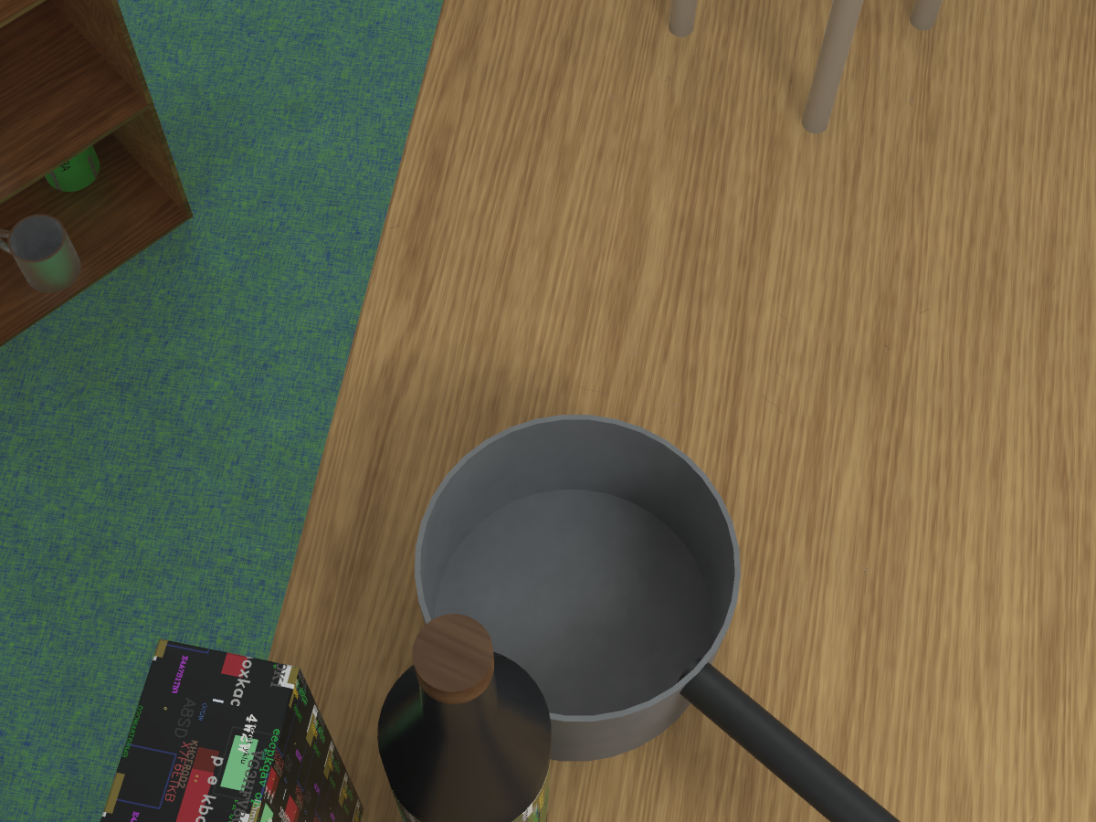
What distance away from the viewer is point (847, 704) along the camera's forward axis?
2.894 feet

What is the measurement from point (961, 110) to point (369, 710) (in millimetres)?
562

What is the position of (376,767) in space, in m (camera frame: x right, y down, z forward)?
(-0.094, 0.197, 0.864)

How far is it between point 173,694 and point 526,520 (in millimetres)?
345

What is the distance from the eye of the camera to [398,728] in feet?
2.166

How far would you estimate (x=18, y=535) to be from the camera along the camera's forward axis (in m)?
1.894

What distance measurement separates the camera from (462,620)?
0.587 metres

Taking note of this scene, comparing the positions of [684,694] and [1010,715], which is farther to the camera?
[1010,715]

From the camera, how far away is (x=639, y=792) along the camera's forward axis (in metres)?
0.859

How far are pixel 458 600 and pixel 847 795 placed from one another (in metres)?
0.259

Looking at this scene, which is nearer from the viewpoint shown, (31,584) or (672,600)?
(672,600)

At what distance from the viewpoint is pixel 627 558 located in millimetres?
915

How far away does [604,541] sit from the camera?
3.015 ft

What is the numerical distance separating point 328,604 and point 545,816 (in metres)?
0.190

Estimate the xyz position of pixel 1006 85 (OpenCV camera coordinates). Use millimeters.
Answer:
(313, -223, 1072)

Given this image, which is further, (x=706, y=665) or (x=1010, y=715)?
(x=1010, y=715)

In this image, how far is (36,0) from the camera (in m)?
1.629
